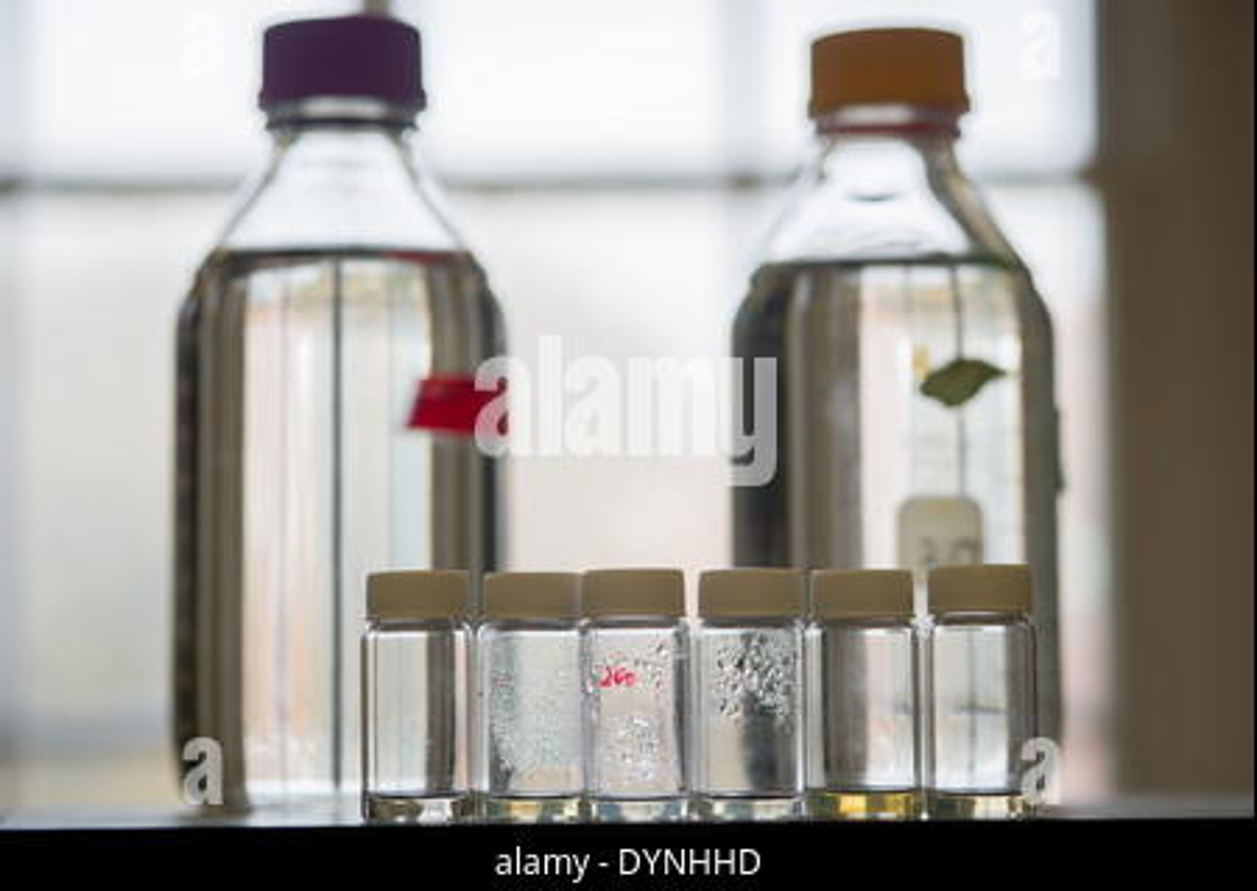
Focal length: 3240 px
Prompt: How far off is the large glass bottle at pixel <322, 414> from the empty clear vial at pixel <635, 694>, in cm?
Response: Somewhere around 19.9cm.

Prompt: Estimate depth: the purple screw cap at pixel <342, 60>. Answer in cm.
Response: It's roughly 94.1cm from the lens.

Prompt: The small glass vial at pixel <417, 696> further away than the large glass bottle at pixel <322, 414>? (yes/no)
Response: no

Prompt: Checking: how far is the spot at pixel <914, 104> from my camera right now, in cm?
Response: The camera is 96.4cm from the spot at pixel <914, 104>.

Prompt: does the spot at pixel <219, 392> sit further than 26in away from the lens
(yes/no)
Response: yes

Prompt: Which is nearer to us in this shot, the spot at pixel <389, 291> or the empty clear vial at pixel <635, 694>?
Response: The empty clear vial at pixel <635, 694> is nearer the lens.

